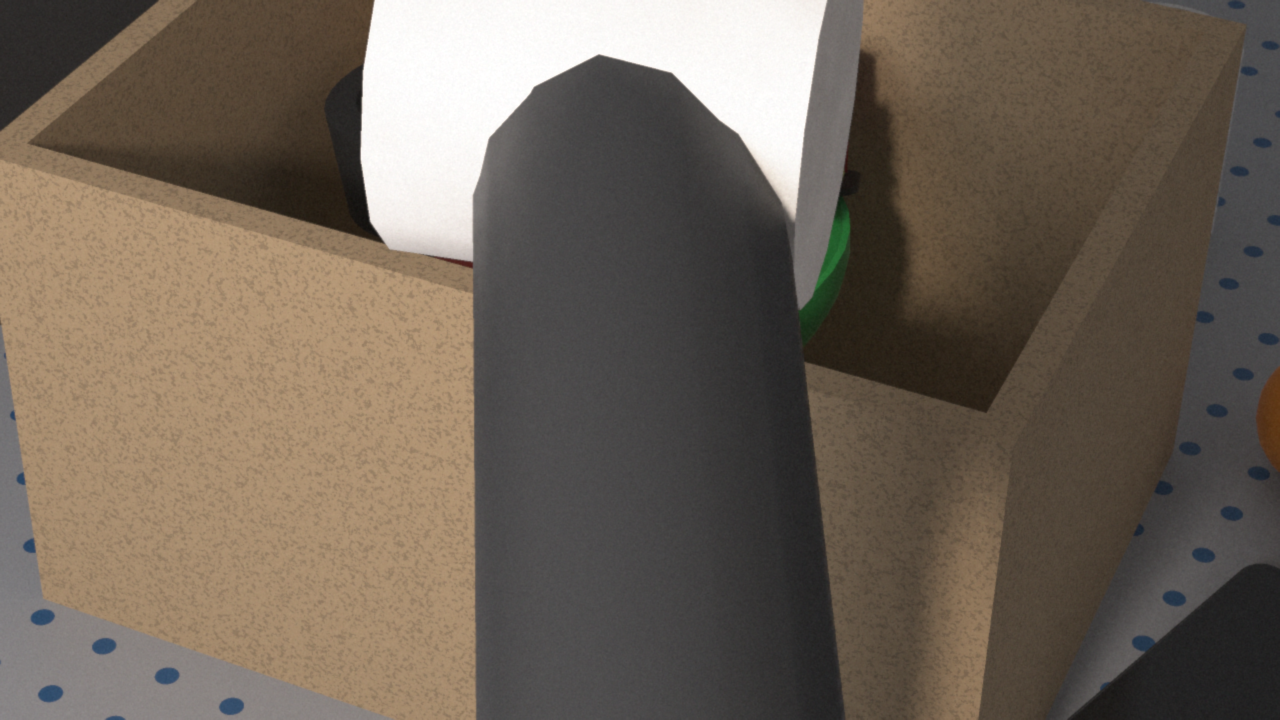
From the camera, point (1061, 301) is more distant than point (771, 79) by 0.351 m.
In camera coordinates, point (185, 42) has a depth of 1.100 m.
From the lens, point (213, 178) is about 1.151 m away.
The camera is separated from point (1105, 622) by 1.139 m.
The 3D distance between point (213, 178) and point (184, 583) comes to 0.175 m.
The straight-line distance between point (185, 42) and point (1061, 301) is 0.379 m.
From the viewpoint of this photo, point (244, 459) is 1.038 m away.
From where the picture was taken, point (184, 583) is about 1.095 m away.
